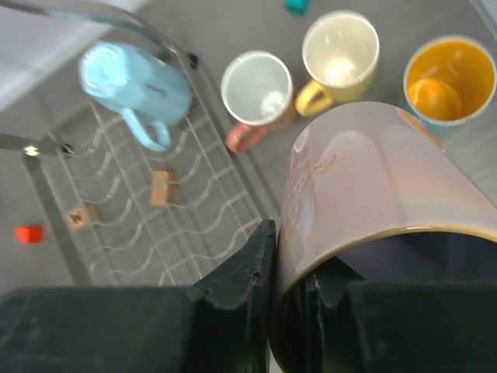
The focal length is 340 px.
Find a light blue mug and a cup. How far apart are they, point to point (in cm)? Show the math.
Light blue mug: at (130, 81), depth ≈ 35.3 cm
Cup: at (340, 42), depth ≈ 38.1 cm
Difference across the image ≈ 23.2 cm
Depth difference = 38.1 - 35.3 = 2.8 cm
Distance = √(difference across the image² + depth difference²) = √(23.2² + 2.8²) = 23.4 cm
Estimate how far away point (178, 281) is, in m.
0.506
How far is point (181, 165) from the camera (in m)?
0.506
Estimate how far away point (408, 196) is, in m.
0.099
